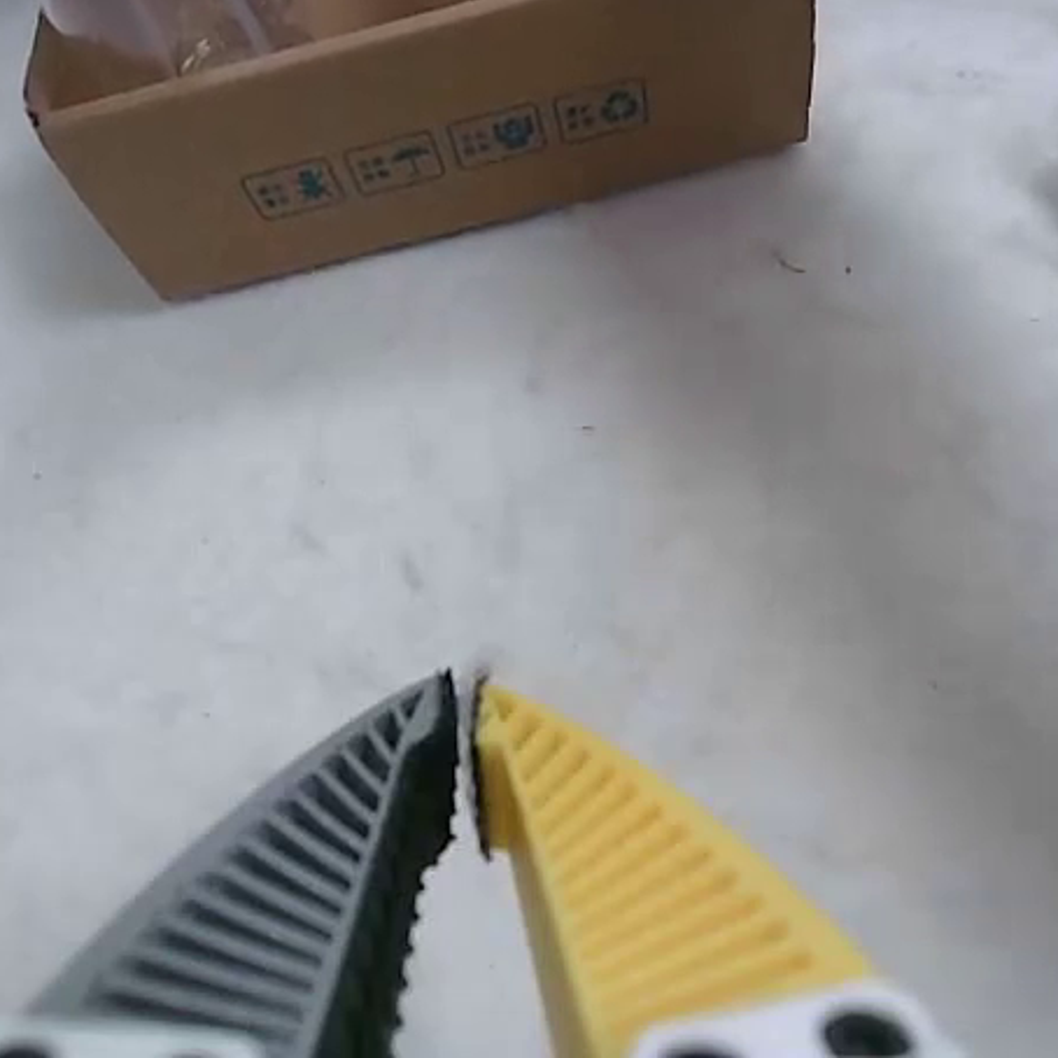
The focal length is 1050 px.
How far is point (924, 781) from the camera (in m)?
0.176
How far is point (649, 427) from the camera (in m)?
0.228
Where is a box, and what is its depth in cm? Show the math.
Location: (434, 106)
Endpoints: (29, 120), (807, 120)
Span in pixels = 807 - 29 = 778 px
Real span ≈ 17.9 cm
Distance from the camera = focal length · real span / span in pixels = 1050 · 17.9 / 778 = 24.2 cm
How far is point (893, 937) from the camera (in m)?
0.165
